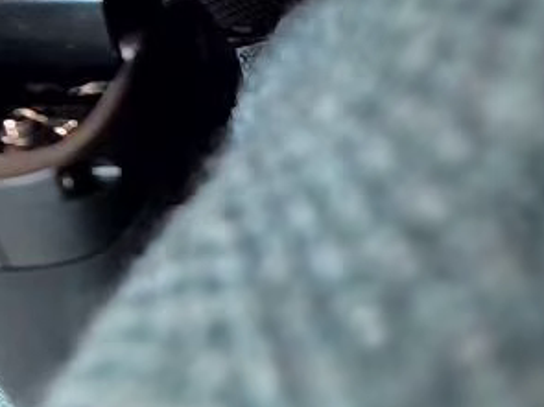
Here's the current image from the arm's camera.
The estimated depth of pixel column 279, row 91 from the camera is 62 mm.
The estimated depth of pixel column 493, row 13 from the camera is 46 mm.
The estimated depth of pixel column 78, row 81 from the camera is 65 mm.
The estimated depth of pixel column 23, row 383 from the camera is 79 mm.
